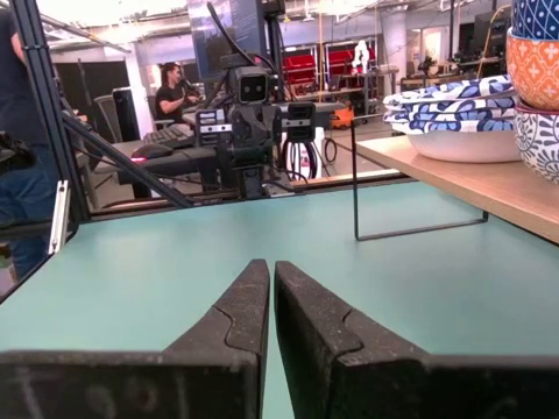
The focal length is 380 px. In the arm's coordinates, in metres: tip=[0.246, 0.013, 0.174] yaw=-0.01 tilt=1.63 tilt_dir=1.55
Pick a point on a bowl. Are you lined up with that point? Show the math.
Bowl: at (556, 68)
Going straight down, the gripper lands: below the picture
Gap right in the picture ≈ 0.175 m
Gap up in the picture ≈ 0.126 m
Picture right, in the arm's axes = (cos(yaw), sin(yaw)) = (cos(-0.01), sin(-0.01)) = (1.000, -0.010)
Picture up, in the arm's axes = (-sin(yaw), cos(yaw)) = (0.010, 1.000)
Move = gap right × picture right + gap up × picture up = 0.175 × (1.000, -0.010) + 0.126 × (0.010, 1.000) = (0.176, 0.124) m
New position = tip + move = (0.246, 0.013) + (0.176, 0.124) = (0.422, 0.137) m
Distance to move = √(0.176² + 0.124²) = 0.215 m
Lined up (within 0.02 m)? 0.215 ≥ 0.02, so no
